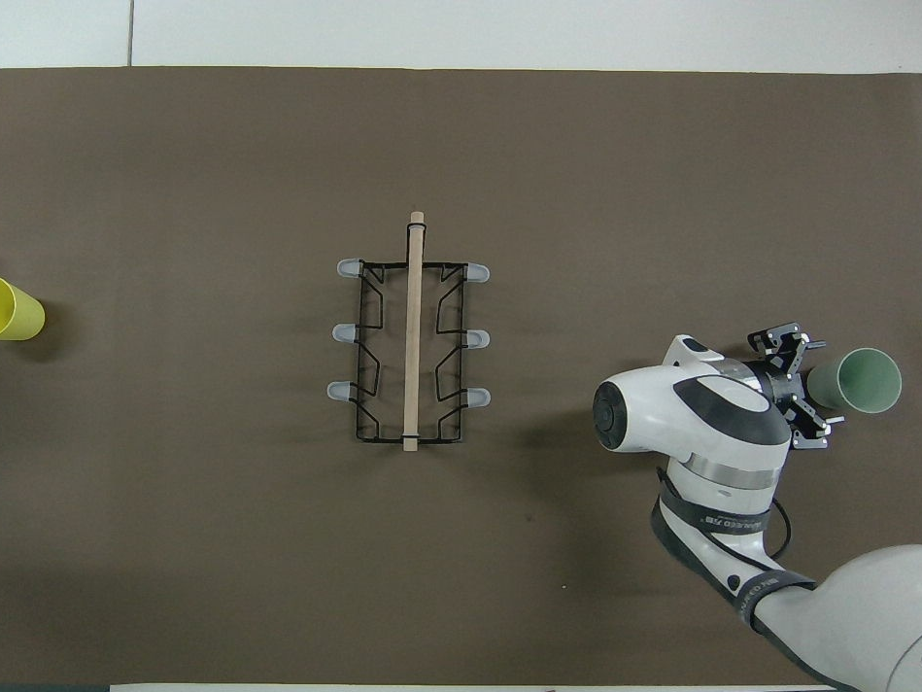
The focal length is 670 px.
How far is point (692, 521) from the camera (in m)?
0.625
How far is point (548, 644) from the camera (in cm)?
81.3
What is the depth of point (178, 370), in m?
0.853
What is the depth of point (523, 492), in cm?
84.1
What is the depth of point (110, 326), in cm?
85.4
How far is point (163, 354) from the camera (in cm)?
85.5
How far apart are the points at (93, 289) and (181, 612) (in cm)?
42.5
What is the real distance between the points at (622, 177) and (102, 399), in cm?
73.5
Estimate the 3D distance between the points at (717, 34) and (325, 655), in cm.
96.4
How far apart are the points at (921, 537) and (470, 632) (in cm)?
57.8
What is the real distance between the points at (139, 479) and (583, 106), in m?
0.755
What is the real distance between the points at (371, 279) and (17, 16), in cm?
61.6
